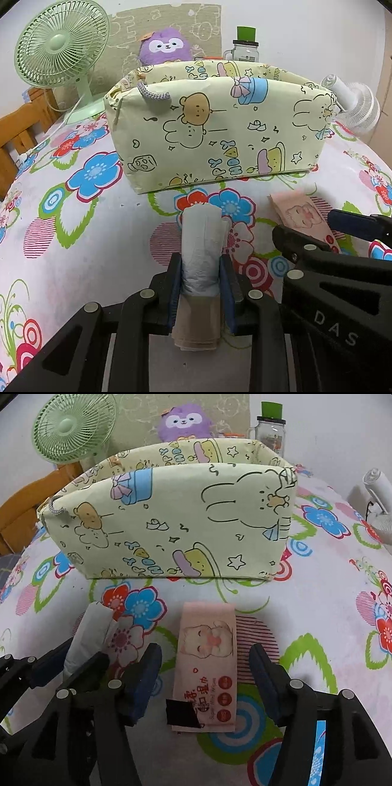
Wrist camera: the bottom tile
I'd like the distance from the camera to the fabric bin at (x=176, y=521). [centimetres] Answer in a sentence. The distance between the lens and the fabric bin at (x=176, y=521) is 10.5 centimetres.
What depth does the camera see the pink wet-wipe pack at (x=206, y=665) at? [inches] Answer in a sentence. The pink wet-wipe pack at (x=206, y=665) sits 4.8 inches from the camera.
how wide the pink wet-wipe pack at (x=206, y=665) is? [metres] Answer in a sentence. From the image, the width of the pink wet-wipe pack at (x=206, y=665) is estimated at 0.042 metres.
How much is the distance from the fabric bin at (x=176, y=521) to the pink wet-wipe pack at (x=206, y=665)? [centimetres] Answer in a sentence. Taking depth into account, the fabric bin at (x=176, y=521) and the pink wet-wipe pack at (x=206, y=665) are 9.6 centimetres apart.
